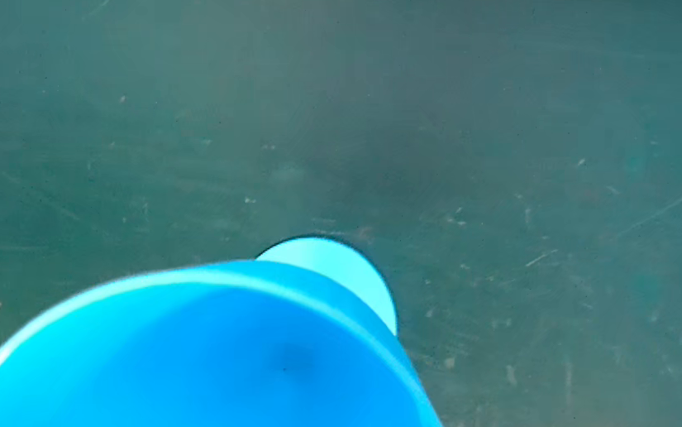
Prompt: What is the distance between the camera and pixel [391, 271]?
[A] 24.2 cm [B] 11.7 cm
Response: A

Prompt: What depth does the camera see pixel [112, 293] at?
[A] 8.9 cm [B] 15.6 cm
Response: A

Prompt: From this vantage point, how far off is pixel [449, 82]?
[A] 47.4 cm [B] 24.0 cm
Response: B

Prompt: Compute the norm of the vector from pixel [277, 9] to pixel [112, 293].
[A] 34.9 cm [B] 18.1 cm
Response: B

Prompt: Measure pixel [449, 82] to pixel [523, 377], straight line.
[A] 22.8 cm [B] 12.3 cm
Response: B

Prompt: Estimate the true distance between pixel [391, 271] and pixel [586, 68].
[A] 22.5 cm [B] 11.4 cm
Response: B

